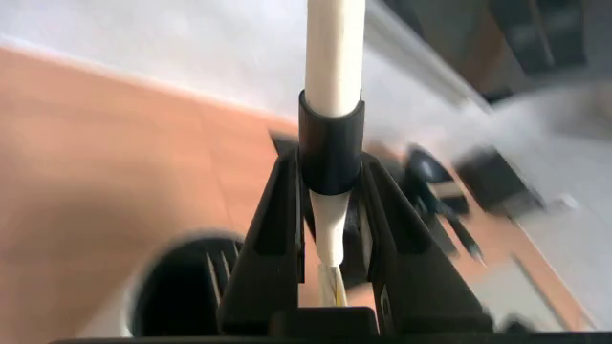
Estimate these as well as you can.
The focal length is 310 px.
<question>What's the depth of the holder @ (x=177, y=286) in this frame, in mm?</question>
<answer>236mm</answer>
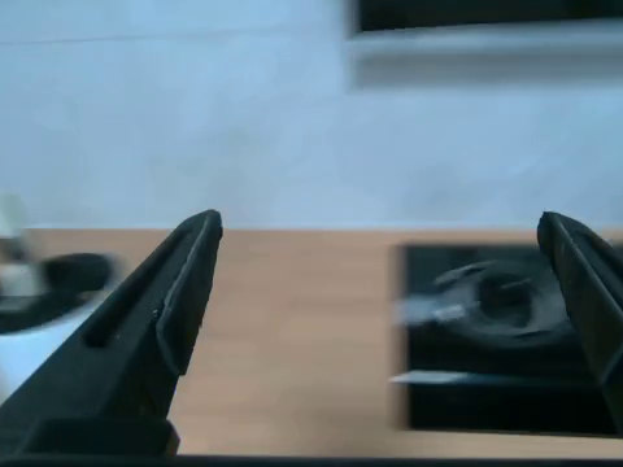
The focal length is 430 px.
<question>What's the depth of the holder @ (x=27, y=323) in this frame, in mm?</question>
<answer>419mm</answer>
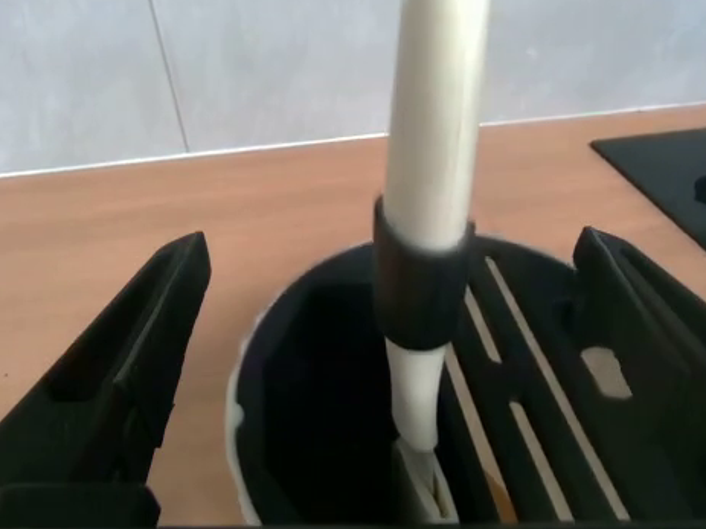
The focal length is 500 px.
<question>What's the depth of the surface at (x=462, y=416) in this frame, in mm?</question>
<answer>143mm</answer>
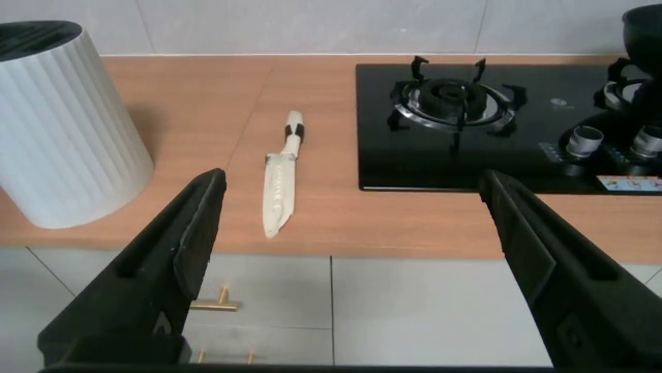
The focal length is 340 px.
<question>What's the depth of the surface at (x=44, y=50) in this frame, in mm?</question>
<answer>326mm</answer>
